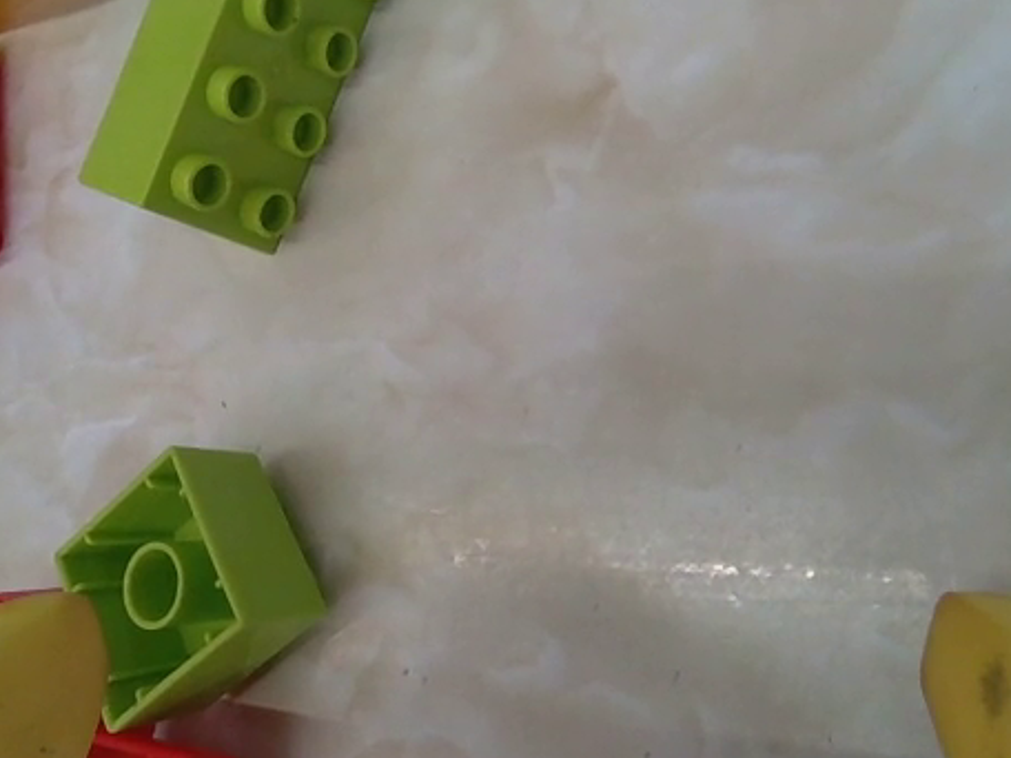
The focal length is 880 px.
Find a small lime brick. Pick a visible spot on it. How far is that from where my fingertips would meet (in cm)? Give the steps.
Where the fingertips would meet: pixel (516, 638), depth ≈ 9.3 cm
Small lime brick: pixel (189, 577), depth ≈ 13.3 cm
Ahead = object depth − fingertip depth = 13.3 − 9.3 = 4.0 cm
Right of the fingertips ≈ -5.0 cm
Down from the fingertips ≈ 0.6 cm
Total distance = √(ahead² + right² + down²) = √(4.0² + (-5.0)² + 0.6²) = 6.4 cm
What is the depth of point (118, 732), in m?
0.132
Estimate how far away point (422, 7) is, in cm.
16.4
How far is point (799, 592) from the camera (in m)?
0.113
